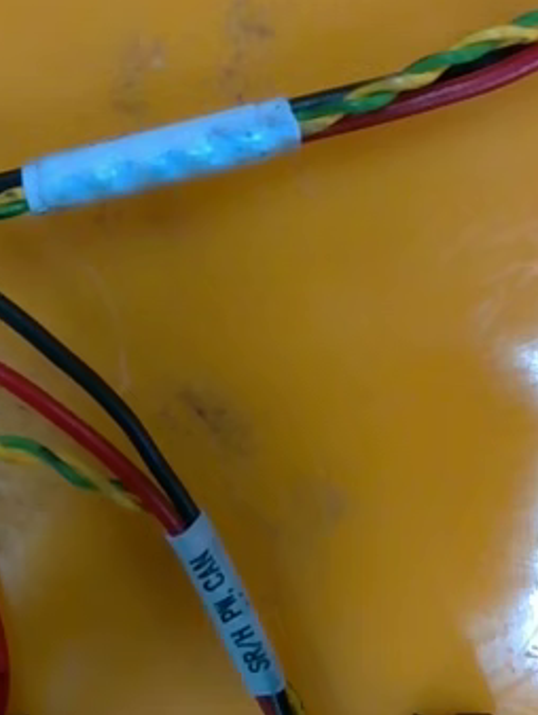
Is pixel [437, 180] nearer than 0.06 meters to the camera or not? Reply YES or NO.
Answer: NO.
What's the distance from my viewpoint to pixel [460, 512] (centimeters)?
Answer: ~9 centimeters.
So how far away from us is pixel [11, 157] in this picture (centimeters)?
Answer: ~7 centimeters.
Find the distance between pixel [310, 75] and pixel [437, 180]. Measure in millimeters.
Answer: ~15 millimeters.
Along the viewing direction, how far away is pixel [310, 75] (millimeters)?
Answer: ~72 millimeters.
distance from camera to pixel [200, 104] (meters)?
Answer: ~0.07 meters.
